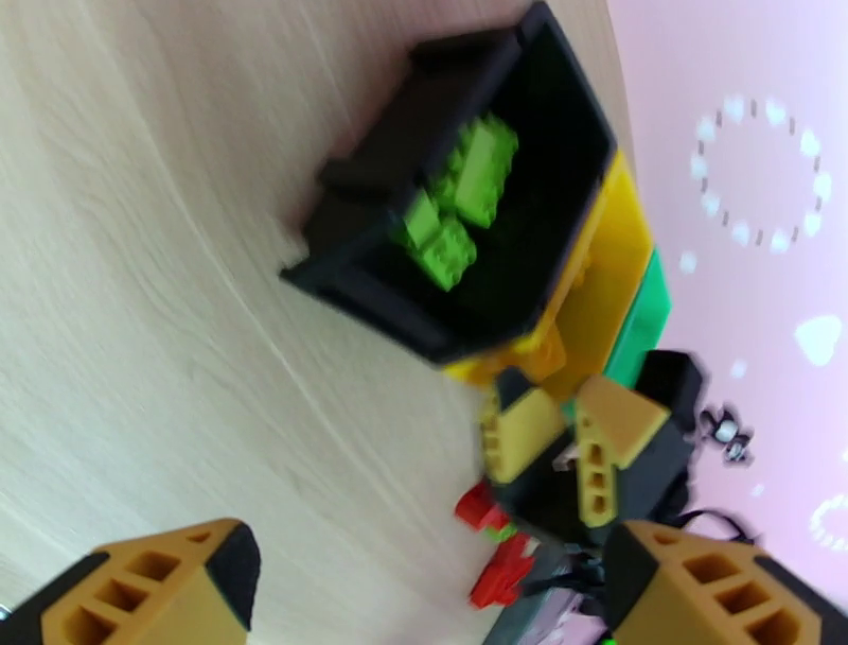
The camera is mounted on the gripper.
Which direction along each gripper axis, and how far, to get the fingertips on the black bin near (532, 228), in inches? Travel 2.4 in right, 0.8 in up and 7.8 in forward.
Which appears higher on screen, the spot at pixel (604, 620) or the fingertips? In the image, the fingertips appear higher than the spot at pixel (604, 620).
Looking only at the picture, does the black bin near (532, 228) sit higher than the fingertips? Yes.
